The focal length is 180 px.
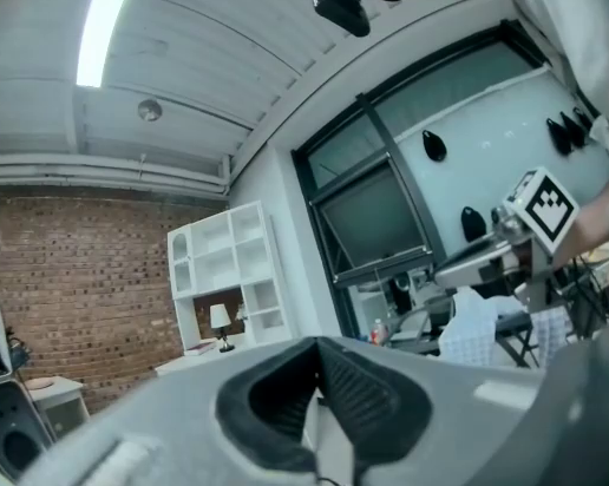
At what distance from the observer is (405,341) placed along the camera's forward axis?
113.0cm

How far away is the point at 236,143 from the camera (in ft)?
6.534

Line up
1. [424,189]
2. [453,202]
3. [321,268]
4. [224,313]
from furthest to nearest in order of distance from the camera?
[321,268] > [224,313] > [424,189] > [453,202]

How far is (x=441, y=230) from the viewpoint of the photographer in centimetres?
104.3

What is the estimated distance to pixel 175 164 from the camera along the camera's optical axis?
5.965 feet

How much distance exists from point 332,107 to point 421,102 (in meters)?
0.816

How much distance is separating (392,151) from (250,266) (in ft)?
4.666

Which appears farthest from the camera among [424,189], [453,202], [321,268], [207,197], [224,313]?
[207,197]

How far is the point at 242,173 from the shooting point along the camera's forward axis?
85.66 inches

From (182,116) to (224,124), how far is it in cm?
45.7

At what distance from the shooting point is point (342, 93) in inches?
52.15

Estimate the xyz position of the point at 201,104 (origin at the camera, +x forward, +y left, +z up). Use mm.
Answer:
(1359, 1006, 1348)

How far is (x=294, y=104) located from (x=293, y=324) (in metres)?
1.966

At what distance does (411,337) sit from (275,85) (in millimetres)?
2511

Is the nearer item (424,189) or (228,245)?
(424,189)

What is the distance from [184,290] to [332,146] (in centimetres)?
202.7

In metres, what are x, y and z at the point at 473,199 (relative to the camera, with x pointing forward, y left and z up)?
(0.892, -1.115, 0.297)

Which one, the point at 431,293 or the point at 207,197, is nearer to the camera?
the point at 431,293

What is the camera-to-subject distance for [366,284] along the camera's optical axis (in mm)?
1545

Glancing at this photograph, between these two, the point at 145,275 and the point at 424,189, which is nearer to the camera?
the point at 424,189

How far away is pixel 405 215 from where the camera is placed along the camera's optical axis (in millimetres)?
1326

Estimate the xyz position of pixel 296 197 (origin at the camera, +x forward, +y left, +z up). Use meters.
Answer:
(1.613, 0.071, 0.418)

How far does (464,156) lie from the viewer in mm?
915
